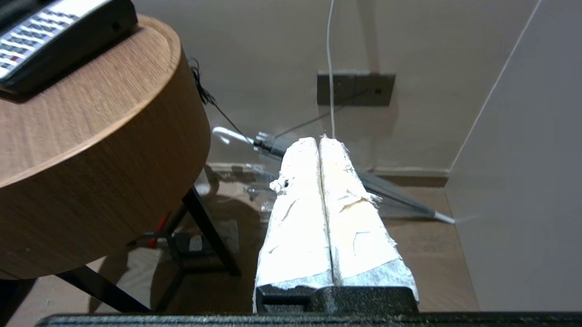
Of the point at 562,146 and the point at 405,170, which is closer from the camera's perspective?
the point at 562,146

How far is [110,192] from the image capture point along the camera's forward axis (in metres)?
0.33

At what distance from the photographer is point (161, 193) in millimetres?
388

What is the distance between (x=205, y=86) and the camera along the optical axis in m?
0.72

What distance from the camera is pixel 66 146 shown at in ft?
0.96

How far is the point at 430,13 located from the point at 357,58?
157 mm

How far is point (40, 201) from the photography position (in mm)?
280

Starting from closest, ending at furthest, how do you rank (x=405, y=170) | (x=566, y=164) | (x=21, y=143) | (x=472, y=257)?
(x=21, y=143), (x=566, y=164), (x=472, y=257), (x=405, y=170)

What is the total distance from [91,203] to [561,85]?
2.265 ft

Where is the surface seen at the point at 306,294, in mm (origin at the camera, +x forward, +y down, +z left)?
(67, 29, -4)

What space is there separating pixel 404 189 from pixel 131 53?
32.41 inches

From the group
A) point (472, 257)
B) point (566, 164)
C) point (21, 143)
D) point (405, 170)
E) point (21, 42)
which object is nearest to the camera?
point (21, 143)

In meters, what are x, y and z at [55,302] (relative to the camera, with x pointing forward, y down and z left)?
(0.776, 0.357, 0.626)

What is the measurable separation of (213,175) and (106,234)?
0.66m

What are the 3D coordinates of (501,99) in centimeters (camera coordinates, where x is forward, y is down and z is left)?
(62.5, -14.8, -45.6)

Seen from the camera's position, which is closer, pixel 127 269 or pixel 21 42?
pixel 21 42

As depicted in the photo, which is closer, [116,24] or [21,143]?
[21,143]

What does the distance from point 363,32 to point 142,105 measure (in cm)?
45.5

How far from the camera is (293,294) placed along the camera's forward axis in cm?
6.7

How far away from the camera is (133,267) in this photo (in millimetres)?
836

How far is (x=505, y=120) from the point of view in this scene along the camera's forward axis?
613 mm

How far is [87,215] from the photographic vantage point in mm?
323

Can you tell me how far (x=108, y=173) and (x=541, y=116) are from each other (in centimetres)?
67.1
